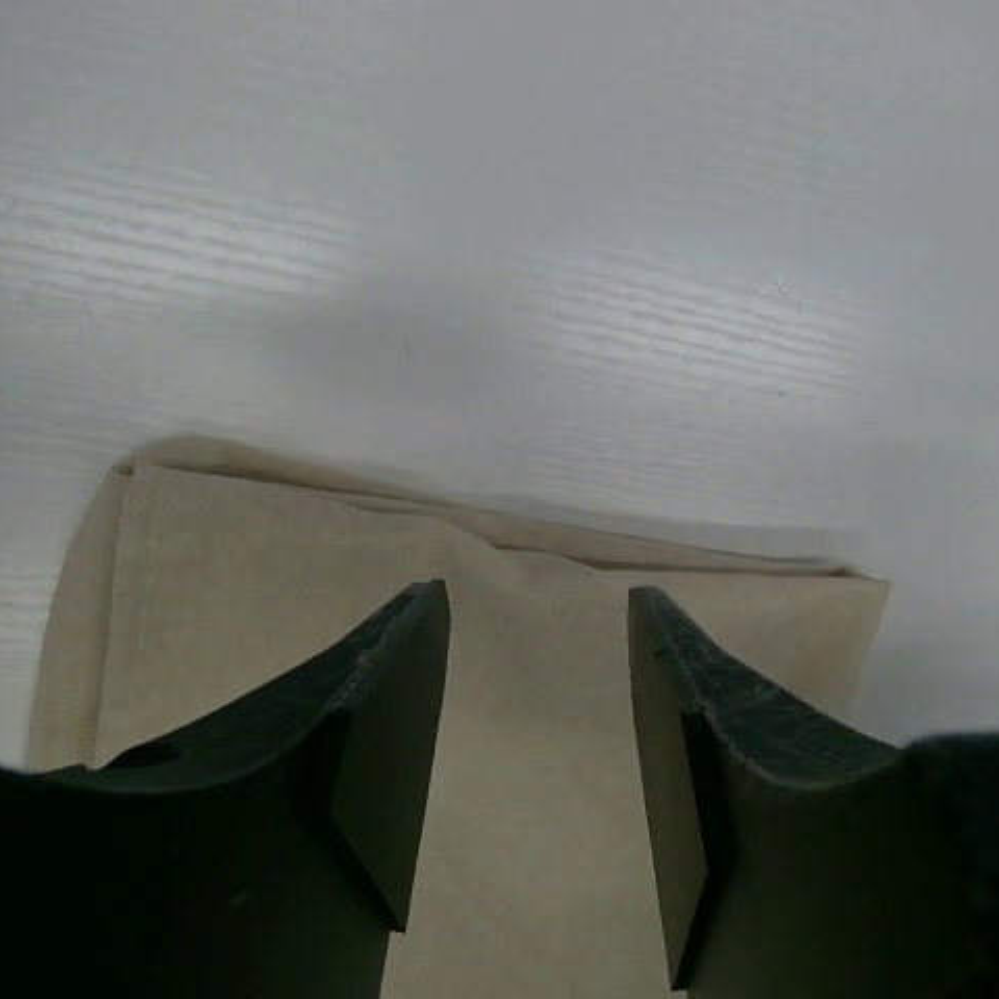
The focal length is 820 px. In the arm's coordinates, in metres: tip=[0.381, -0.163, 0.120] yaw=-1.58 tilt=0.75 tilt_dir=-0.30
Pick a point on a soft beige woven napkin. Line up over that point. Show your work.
Soft beige woven napkin: at (221, 560)
Going straight down, the gripper lands at: (458, 505)
Error right in the image ≈ -0.070 m
Error up in the image ≈ -0.013 m
Image right, in the arm's axes = (cos(yaw), sin(yaw)) = (cos(-1.58), sin(-1.58)) = (-0.009, -1.000)
Image up, in the arm's axes = (-sin(yaw), cos(yaw)) = (1.000, -0.009)
Move = error right × image right + error up × image up = -0.070 × (-0.009, -1.000) + (-0.013) × (1.000, -0.009) = (-0.012, 0.070) m
Target = tip + move = (0.381, -0.163) + (-0.012, 0.070) = (0.369, -0.093) m
Length of the move = √((-0.012)² + 0.070²) = 0.071 m
Lined up already (within 0.02 m)? 0.071 ≥ 0.02, so no
